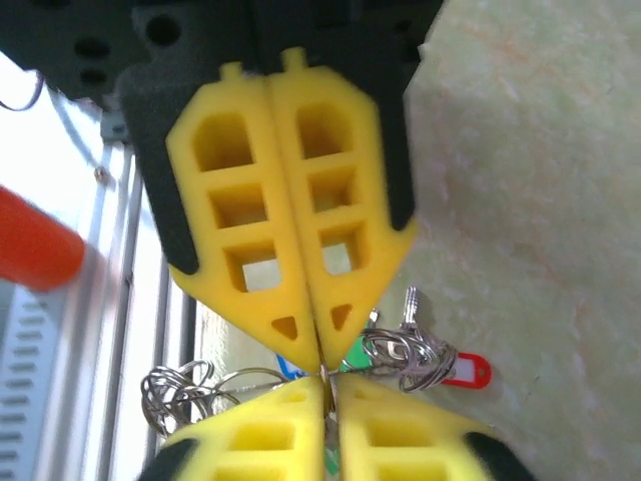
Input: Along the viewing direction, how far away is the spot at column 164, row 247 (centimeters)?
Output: 7.4 cm from the camera.
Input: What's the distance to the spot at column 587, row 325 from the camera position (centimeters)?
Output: The camera is 26.9 cm from the spot at column 587, row 325.
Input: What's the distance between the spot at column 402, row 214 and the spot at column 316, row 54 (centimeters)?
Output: Looks like 3.5 cm.
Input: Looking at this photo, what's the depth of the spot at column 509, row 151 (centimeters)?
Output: 32.2 cm, roughly.
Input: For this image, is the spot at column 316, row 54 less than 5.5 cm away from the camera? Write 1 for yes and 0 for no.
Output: 0
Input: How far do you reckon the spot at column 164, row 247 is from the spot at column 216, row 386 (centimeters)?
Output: About 20.9 cm apart.
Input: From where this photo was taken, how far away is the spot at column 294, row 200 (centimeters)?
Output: Close to 7.6 cm.
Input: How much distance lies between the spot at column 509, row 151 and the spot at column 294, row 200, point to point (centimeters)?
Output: I'd say 30.1 cm.
